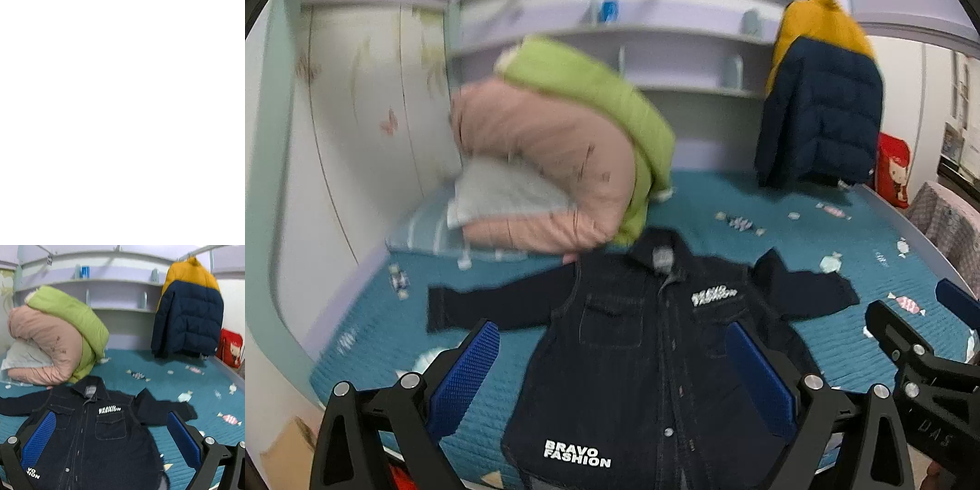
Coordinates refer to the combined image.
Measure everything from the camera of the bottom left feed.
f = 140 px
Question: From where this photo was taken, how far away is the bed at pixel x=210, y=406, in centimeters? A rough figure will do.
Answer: 63 centimeters

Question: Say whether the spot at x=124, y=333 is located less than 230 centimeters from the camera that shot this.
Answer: Yes

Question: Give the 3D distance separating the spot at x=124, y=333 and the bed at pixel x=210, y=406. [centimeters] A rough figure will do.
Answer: 93 centimeters

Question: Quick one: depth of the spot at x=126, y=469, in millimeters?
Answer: 340 millimeters

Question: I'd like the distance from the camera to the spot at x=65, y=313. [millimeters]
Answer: 688 millimeters

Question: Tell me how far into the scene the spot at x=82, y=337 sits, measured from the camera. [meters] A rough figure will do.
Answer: 0.74 meters

